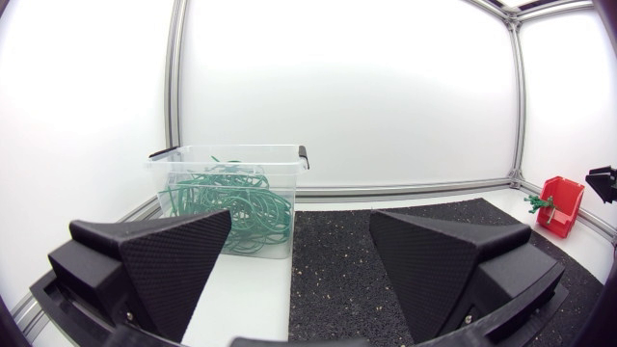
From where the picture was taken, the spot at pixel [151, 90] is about 47.7 cm away.
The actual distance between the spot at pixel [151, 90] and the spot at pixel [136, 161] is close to 19.8 cm.
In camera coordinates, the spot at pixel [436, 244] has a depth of 4.6 cm.
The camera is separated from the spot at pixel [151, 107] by 48.8 cm.
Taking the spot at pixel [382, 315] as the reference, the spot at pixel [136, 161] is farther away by 23.1 cm.
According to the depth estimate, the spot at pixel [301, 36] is 55.8 cm from the camera.
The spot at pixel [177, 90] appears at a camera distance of 55.9 cm.
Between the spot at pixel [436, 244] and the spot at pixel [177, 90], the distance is 68.7 cm.
